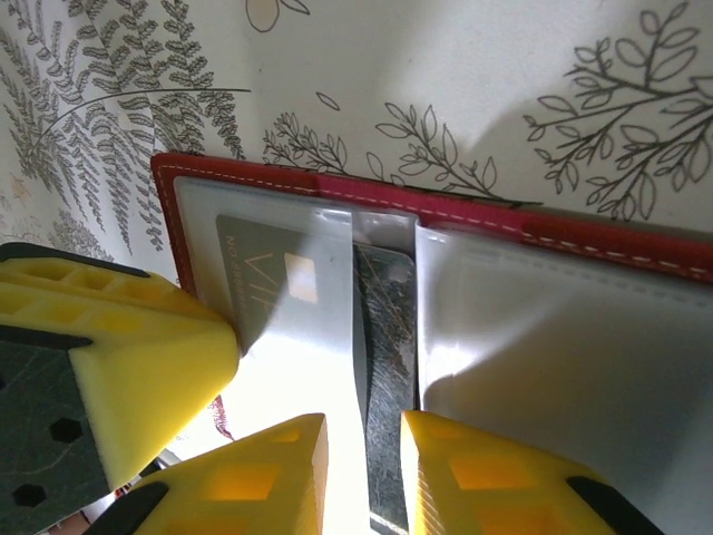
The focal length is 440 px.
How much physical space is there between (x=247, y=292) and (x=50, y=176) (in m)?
0.125

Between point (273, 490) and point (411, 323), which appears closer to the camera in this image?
point (273, 490)

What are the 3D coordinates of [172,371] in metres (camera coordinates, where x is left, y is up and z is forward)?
(0.044, -0.025, 0.102)

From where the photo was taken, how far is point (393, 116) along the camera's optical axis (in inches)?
2.93

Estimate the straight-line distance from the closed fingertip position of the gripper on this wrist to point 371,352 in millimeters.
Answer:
17

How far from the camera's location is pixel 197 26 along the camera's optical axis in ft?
0.304

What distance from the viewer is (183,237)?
0.124 m

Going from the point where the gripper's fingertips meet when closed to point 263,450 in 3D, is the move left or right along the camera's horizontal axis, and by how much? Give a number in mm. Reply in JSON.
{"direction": "left", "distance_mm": 18}

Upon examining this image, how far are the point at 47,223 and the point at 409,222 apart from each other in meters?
0.205

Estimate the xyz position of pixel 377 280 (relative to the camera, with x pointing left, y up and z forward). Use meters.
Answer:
(-0.003, -0.003, 0.086)

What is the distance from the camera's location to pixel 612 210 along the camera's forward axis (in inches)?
2.39

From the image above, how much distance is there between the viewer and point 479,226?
0.232 feet

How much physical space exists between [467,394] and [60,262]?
0.374 feet

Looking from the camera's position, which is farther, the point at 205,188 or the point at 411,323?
the point at 205,188

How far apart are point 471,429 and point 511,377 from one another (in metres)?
0.012

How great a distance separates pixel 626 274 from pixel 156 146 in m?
0.118

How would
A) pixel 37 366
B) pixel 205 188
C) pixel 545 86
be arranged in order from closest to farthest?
pixel 545 86 < pixel 37 366 < pixel 205 188

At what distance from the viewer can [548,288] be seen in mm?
66

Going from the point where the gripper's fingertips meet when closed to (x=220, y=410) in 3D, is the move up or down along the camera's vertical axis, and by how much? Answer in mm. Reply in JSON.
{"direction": "down", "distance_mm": 21}

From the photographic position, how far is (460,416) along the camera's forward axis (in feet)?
0.291

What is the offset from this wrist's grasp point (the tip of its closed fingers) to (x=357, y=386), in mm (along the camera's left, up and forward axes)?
(2, 7, 12)

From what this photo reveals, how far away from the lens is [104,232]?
0.556 ft

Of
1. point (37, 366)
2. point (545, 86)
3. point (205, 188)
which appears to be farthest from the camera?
point (205, 188)

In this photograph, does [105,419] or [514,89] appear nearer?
[514,89]

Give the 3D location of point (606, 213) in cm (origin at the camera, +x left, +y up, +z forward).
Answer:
(-3.5, 0.8, 6.1)

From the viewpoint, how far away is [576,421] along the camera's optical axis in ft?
0.242

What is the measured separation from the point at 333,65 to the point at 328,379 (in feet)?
0.239
